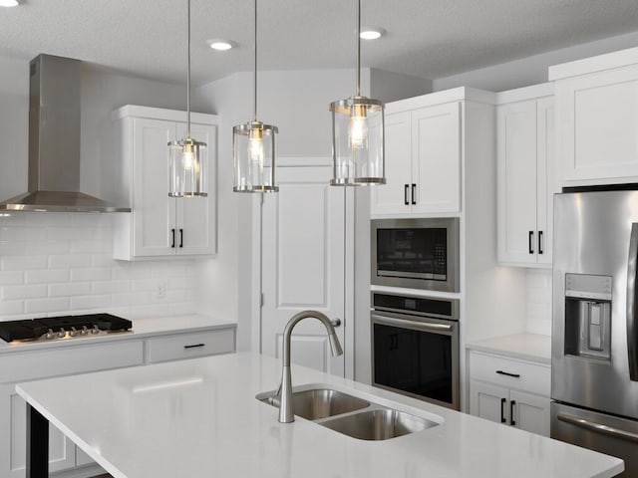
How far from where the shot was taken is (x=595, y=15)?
3213 millimetres

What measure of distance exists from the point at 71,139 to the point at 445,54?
8.21ft

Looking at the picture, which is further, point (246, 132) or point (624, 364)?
point (624, 364)

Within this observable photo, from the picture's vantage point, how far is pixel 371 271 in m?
4.12

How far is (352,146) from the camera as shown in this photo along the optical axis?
1.72m

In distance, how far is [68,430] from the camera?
81.0 inches

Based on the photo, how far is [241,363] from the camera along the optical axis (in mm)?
2988

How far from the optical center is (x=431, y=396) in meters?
3.78

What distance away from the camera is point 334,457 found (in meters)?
1.79

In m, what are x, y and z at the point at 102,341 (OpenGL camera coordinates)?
(-1.36, -0.64, -3.84)

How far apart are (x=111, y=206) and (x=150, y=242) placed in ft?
1.23

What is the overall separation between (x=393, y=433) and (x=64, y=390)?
1353mm

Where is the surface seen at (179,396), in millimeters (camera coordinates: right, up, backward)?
(-547, -621, -2412)

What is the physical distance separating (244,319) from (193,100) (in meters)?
1.84

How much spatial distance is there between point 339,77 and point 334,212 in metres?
0.95

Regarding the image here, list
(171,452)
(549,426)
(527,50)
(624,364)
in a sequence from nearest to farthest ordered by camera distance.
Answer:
(171,452)
(624,364)
(549,426)
(527,50)

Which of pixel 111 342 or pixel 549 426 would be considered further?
pixel 111 342

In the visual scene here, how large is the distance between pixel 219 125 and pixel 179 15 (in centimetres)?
144

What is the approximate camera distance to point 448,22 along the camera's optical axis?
331cm

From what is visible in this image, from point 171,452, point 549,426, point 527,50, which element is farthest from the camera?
point 527,50

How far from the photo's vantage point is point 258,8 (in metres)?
3.10

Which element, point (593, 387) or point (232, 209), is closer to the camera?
point (593, 387)

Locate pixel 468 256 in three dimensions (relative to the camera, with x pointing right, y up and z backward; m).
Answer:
(0.87, -0.10, -3.59)
